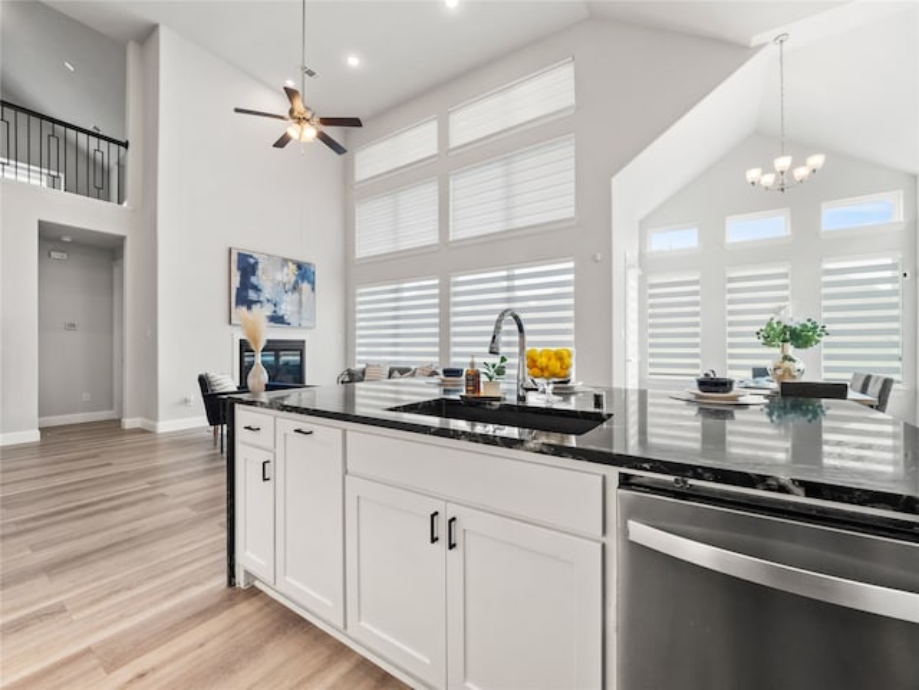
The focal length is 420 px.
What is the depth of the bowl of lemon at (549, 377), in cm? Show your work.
Endpoints: (549, 347), (549, 400)
Real size ~ 23.8 cm
Size in pixels = 400 - 347 = 53 px
Distance from the camera = focal length * real size / size in pixels = 420 * 23.8 / 53 = 188.6 cm
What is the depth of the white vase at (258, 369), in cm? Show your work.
Endpoints: (257, 350), (257, 394)
Real size ~ 24.4 cm
Size in pixels = 394 - 350 = 44 px
Distance from the camera = focal length * real size / size in pixels = 420 * 24.4 / 44 = 232.9 cm
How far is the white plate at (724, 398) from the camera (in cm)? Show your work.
Endpoints: (671, 398), (767, 399)
Real size ~ 35.9 cm
Size in pixels = sqrt((767 - 671)**2 + (399 - 398)**2) = 96 px
Distance from the camera = focal length * real size / size in pixels = 420 * 35.9 / 96 = 157.1 cm
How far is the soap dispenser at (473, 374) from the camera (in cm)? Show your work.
Endpoints: (472, 357), (473, 396)
Real size ~ 15.8 cm
Size in pixels = sqrt((473 - 472)**2 + (396 - 357)**2) = 39 px
Distance from the camera = focal length * real size / size in pixels = 420 * 15.8 / 39 = 170.2 cm
